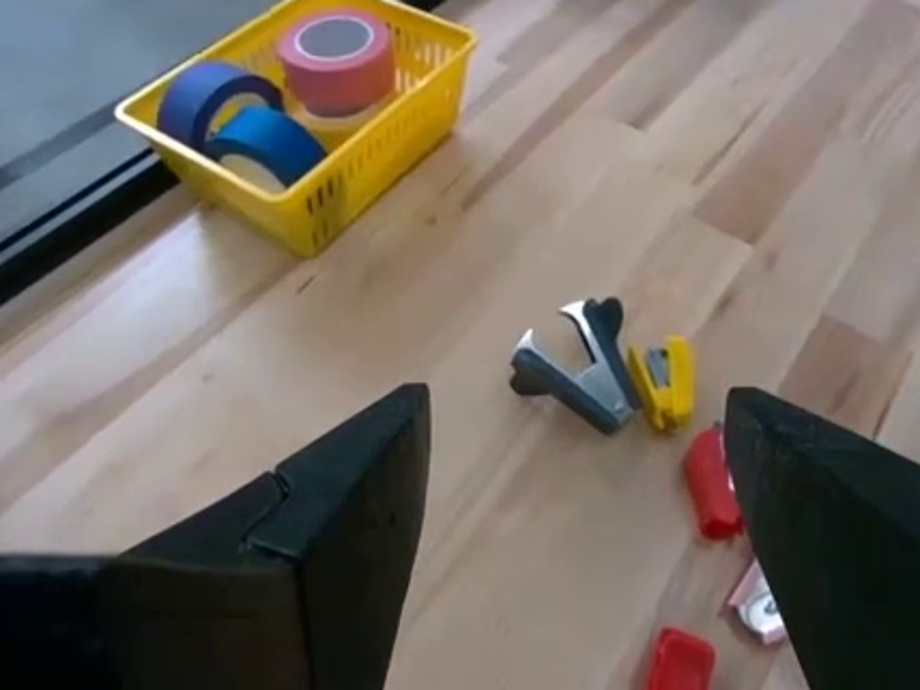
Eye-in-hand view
- fingertip-to-pink tape roll at 336,56 distance (cm): 31.6
- TCP centering move for the blue roll at 213,80 (cm; count right and up as positive): -15.8, 4.5
- gripper lateral delta to the yellow basket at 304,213 (cm; count right as positive): -10.8
